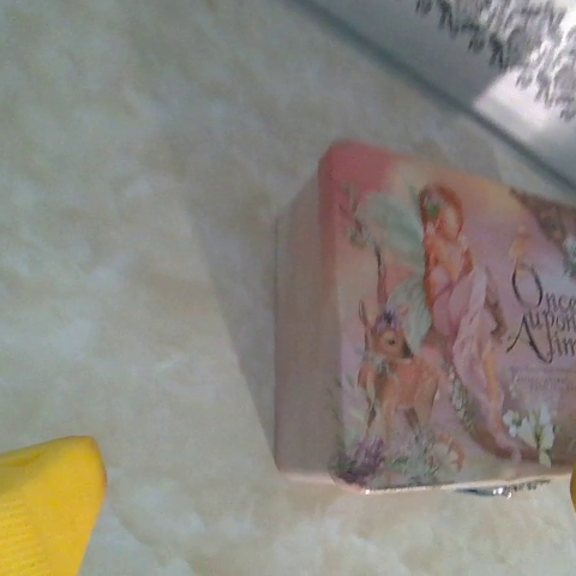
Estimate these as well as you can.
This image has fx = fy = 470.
How far do I need to slide sideways to line up with the pink illustrated tin at <460, 345>, in cm? -> 6.5 to the right
Robot, how far forward along the gripper's pointing direction is the pink illustrated tin at <460, 345> from your fingertips, in cm? Number only. -> 14.3
